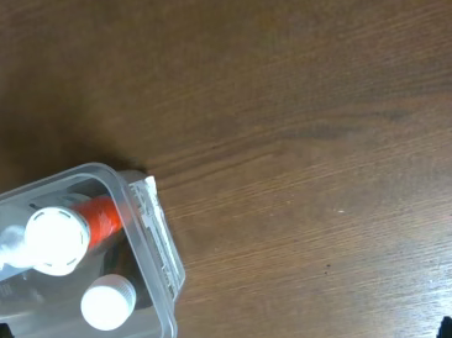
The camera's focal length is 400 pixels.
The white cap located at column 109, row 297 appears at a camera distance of 9 inches.
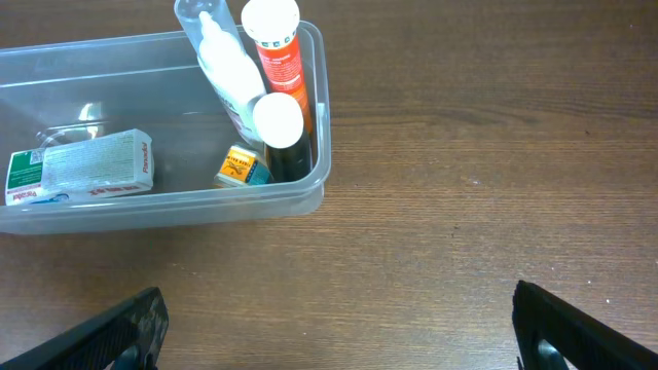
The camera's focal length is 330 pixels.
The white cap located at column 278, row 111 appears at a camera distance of 8 inches.
